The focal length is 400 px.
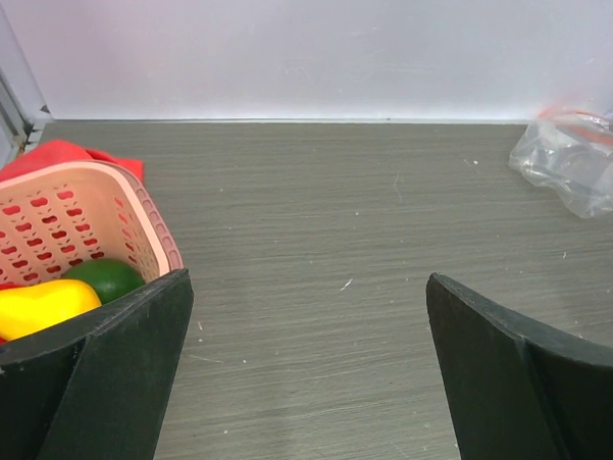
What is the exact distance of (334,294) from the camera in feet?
1.651

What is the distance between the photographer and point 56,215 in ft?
1.259

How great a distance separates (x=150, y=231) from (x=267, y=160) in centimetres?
34.2

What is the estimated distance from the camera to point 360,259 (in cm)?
53.9

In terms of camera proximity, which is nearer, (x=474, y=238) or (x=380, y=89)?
(x=474, y=238)

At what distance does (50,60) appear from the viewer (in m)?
0.593

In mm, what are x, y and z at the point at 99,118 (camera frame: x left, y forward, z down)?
(348, 676, -187)

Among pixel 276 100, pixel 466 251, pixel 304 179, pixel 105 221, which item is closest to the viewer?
pixel 105 221

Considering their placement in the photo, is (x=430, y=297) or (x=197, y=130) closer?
(x=430, y=297)

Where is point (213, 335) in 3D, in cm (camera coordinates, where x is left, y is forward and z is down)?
(10.5, 45.4, 12.0)

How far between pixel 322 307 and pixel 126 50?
1.554ft

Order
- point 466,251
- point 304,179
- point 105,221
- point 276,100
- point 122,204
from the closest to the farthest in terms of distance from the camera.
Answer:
point 122,204 < point 105,221 < point 466,251 < point 304,179 < point 276,100

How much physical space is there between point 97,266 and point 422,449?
38.7 cm

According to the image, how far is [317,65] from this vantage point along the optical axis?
2.162 ft

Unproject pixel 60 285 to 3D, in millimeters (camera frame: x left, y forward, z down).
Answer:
(216, 352, 48)

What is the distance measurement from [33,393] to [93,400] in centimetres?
2.0

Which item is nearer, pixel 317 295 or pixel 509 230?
pixel 317 295

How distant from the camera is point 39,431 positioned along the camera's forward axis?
68 mm

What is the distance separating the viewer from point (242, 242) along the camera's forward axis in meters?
0.536

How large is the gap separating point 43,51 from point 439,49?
61.1 cm

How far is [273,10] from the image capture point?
58.1cm

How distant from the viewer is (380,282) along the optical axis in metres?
0.521

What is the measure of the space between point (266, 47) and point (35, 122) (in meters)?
0.398
